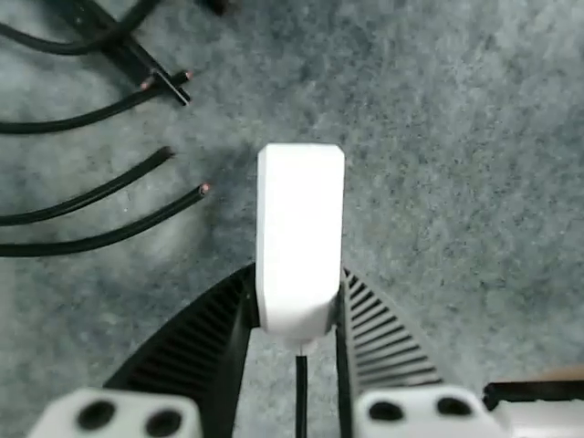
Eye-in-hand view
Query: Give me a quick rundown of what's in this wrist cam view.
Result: A gripper with black ribbed fingers is holding a white rectangular piece with a black cable coming out of its lower end. Several black cables with cut-looking ends come in from the left over a mottled grey surface. Part of a black and white object shows at the lower right edge.
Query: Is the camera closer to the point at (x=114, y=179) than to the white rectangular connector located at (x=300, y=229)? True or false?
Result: False
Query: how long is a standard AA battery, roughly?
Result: about 50 mm
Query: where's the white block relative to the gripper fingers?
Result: held between the two fingers
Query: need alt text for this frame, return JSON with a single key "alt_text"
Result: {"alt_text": "Robot gripper holding a white rectangular piece above a mottled grey surface, with loose black cables to the left"}
